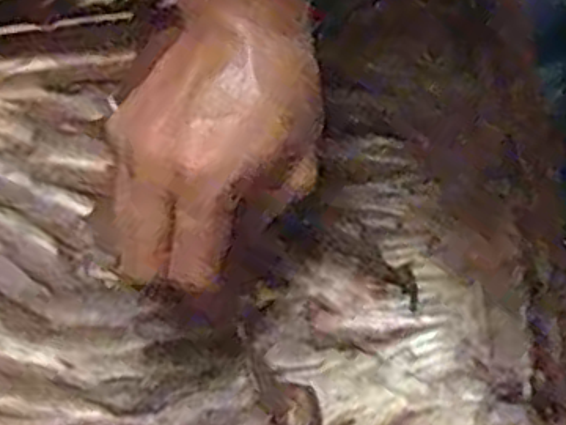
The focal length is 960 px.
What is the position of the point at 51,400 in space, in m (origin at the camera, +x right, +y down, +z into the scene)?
(-0.108, 0.088, 0.467)

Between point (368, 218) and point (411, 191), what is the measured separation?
0.026m

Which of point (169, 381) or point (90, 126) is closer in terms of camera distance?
point (169, 381)

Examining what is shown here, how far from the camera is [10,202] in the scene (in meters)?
0.506

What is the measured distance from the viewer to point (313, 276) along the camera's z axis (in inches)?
18.44

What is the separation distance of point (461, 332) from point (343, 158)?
107 mm

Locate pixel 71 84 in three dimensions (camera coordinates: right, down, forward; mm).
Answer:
(-114, -70, 531)

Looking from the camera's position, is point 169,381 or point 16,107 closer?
point 169,381

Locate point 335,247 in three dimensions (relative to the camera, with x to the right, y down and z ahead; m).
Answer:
(0.026, 0.017, 0.471)

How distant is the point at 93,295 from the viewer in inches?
19.01

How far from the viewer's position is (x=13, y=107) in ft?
1.736

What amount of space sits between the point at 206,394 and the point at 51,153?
0.507 ft

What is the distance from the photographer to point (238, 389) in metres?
0.457

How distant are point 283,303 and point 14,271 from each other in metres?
0.135

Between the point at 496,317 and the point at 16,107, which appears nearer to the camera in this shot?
the point at 496,317

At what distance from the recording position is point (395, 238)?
1.535 ft

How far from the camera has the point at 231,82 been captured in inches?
15.71

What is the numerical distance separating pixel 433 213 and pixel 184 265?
13.6cm

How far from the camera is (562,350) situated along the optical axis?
437mm

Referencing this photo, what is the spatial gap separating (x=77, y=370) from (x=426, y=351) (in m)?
0.166

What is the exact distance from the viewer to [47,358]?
1.556 ft
